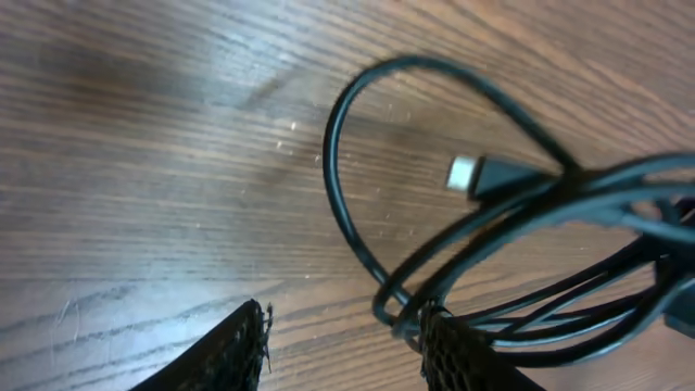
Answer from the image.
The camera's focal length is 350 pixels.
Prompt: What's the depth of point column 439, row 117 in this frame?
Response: Point column 439, row 117 appears at a camera distance of 0.200 metres.

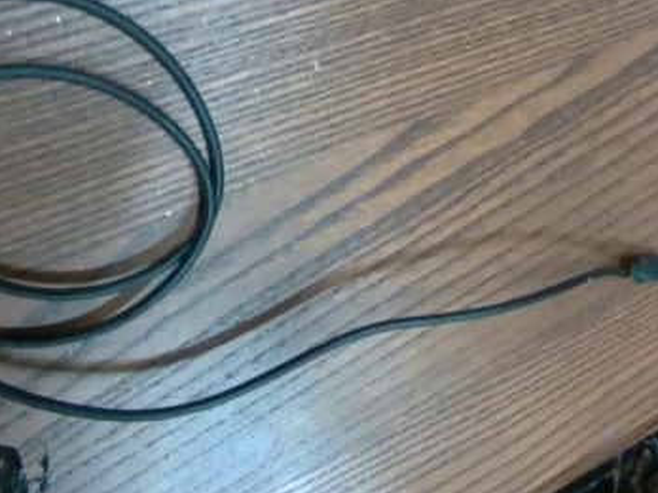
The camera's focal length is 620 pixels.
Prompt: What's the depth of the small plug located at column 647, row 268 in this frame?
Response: The small plug located at column 647, row 268 appears at a camera distance of 0.278 metres.

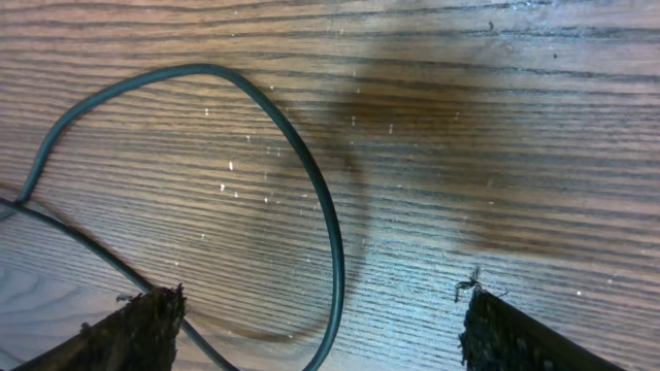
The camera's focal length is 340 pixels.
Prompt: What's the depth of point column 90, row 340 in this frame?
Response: Point column 90, row 340 appears at a camera distance of 0.061 metres.

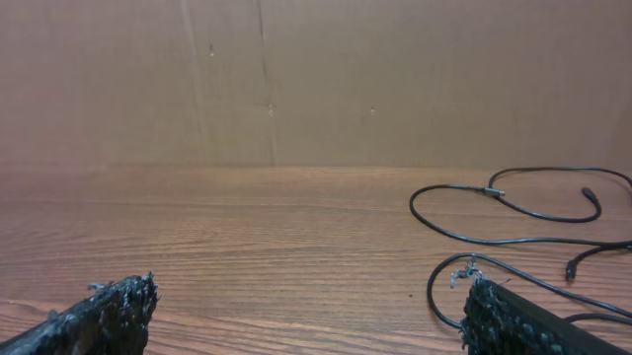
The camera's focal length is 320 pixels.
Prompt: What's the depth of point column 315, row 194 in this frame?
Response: Point column 315, row 194 appears at a camera distance of 0.533 metres.

